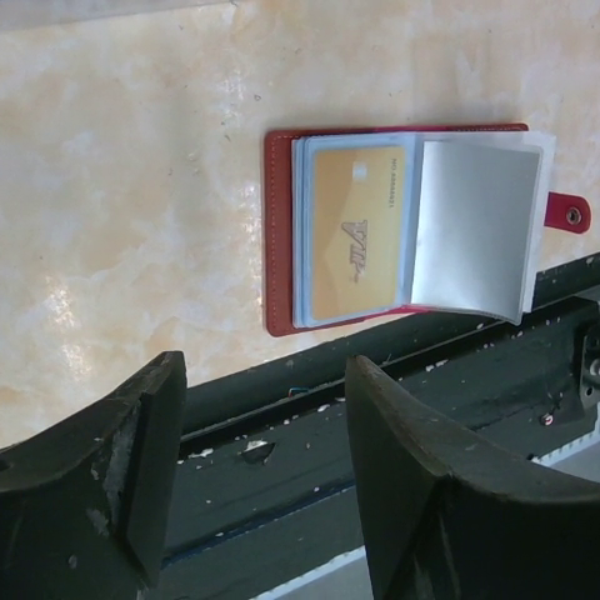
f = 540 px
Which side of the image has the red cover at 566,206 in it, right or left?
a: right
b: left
a
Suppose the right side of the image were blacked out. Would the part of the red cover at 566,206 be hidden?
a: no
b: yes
b
